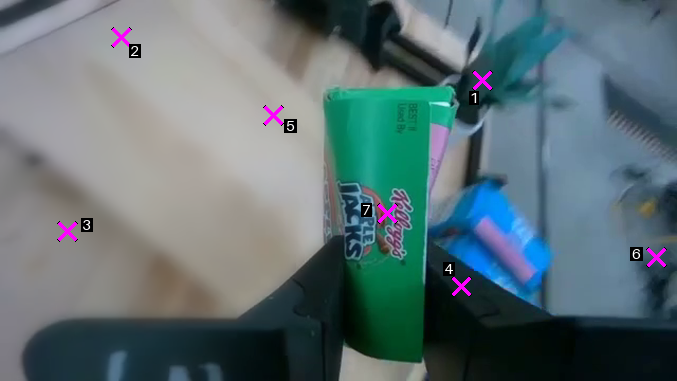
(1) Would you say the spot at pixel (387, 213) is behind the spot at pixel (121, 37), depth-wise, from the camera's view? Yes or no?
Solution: no
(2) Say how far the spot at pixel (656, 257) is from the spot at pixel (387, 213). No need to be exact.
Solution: 344 centimetres
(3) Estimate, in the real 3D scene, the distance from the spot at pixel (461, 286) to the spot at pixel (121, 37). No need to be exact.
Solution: 32 centimetres
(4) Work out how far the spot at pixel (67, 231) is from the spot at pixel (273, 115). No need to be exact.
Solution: 25 centimetres
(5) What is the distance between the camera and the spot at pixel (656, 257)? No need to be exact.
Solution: 254 centimetres
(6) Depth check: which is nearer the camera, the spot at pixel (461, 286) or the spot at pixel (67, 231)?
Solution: the spot at pixel (461, 286)
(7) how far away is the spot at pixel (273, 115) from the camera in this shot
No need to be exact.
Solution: 31 centimetres
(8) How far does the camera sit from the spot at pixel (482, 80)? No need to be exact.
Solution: 48 centimetres
